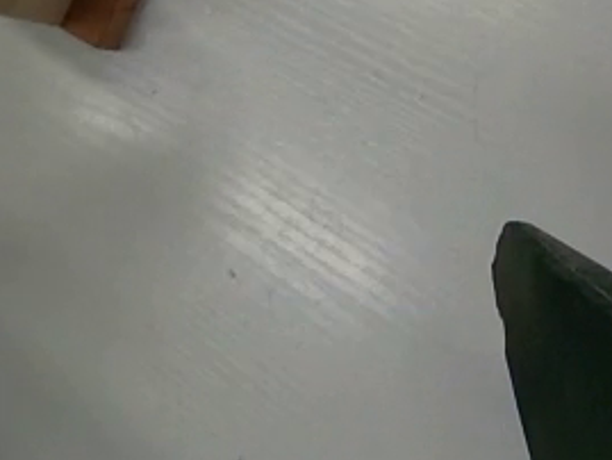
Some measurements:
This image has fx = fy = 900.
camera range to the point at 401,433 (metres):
0.312
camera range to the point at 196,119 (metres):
0.333
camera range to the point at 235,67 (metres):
0.325
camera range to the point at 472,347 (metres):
0.299
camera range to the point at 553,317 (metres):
0.120
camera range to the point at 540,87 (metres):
0.283
